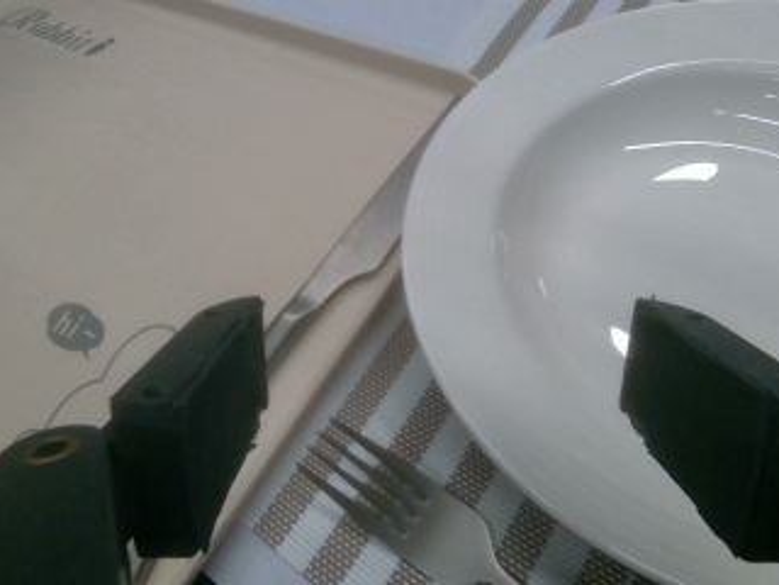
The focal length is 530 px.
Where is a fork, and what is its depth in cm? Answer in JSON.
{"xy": [410, 513], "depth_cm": 16.6}
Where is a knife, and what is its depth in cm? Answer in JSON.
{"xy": [366, 242], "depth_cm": 21.0}
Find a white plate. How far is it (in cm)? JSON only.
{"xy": [670, 164], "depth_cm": 19.8}
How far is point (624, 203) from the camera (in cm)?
19.5
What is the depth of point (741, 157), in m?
0.194
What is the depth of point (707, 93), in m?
0.198
